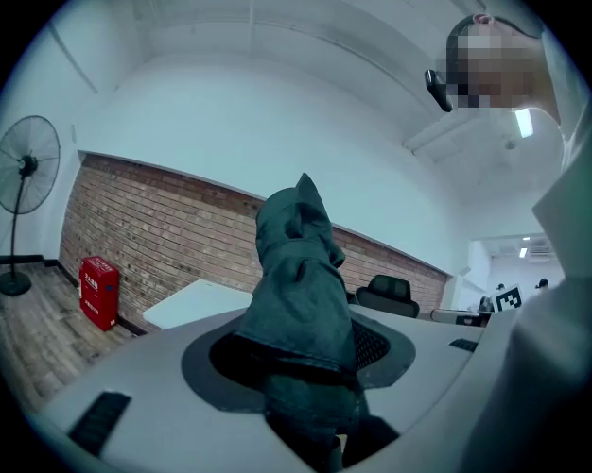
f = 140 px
Measured in 3D, the distance from pixel [304, 155] to pixel [193, 273] is 117.0 cm.
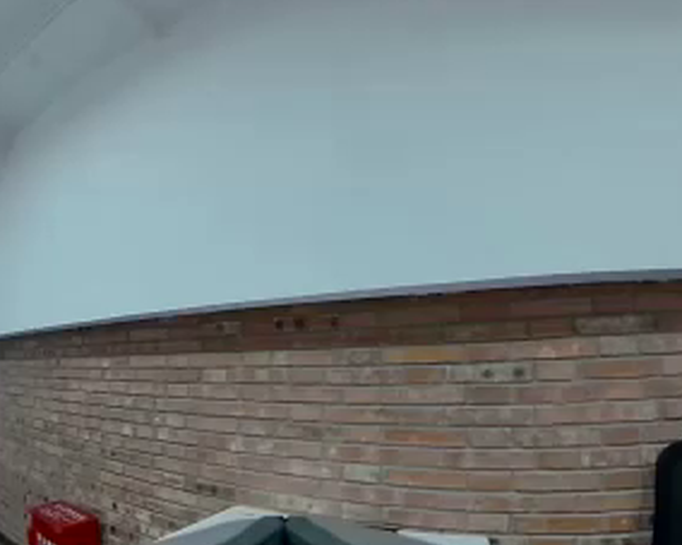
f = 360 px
Measured in 3D, the distance from pixel [279, 409] to pixel [169, 70] is 164.5 cm.
